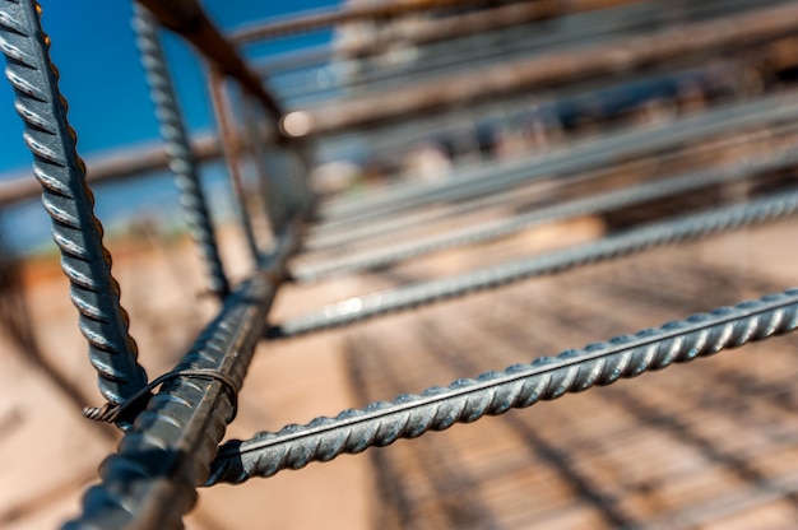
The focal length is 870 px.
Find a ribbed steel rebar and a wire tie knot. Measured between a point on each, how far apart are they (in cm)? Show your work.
Ribbed steel rebar: at (179, 148), depth: about 36.9 cm
Wire tie knot: at (145, 390), depth: about 23.2 cm
Difference in the image plane: about 8.7 cm
Depth difference = 36.9 - 23.2 = 13.7 cm
Total distance = sqrt(difference in the image plane^2 + depth difference^2) = sqrt(8.7^2 + 13.7^2) = 16.2 cm
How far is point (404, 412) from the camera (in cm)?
24.4
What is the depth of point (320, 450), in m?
0.24
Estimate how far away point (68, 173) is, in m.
0.23
